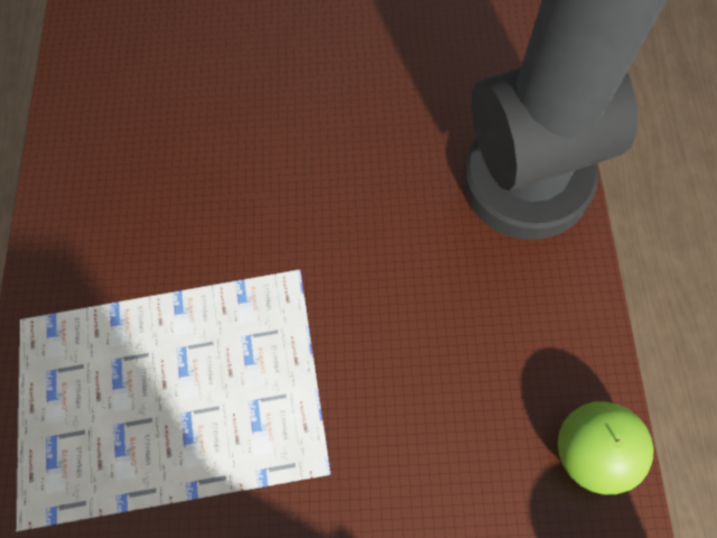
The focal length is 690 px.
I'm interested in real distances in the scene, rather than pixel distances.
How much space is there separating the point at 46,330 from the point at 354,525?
373mm

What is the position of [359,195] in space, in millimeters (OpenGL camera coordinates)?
(1, 80, -752)

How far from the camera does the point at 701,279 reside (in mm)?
1628

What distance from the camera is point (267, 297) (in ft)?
2.338

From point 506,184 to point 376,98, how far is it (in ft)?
0.773

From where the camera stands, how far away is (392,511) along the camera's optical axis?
62.9cm

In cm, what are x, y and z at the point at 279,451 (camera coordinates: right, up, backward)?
(-7.5, -17.4, -65.4)

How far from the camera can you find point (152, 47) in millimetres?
843

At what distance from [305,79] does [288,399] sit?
1.249ft

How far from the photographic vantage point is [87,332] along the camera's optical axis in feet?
2.325

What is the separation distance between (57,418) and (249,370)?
194mm

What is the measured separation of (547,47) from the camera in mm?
503

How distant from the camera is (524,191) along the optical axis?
0.685 m

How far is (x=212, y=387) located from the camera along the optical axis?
0.680 metres

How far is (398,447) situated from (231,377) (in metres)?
0.179

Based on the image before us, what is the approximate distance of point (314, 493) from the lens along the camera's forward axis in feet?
2.093

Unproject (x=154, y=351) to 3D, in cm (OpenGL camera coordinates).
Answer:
(-20.8, -8.4, -69.7)
